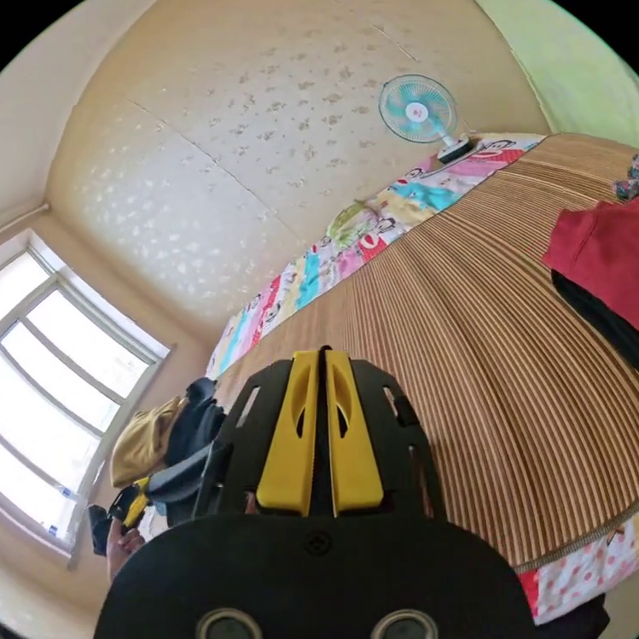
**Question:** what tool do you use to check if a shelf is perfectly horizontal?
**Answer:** a spirit level

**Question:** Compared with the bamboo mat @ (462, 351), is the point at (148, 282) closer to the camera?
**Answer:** no

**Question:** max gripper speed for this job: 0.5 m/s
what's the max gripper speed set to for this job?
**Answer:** 0.5 m/s

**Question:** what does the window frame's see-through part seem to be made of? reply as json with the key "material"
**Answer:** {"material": "glass"}

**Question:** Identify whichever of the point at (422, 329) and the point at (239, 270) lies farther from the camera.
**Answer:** point at (239, 270)

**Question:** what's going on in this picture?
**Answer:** a black and yellow gripper is held over a bed with a brown striped mat on it, with clothes at the sides, a fan at the far end and a bright window on the left.

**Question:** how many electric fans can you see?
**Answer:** just one

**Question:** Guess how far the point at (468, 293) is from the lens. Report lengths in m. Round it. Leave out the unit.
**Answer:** 0.48

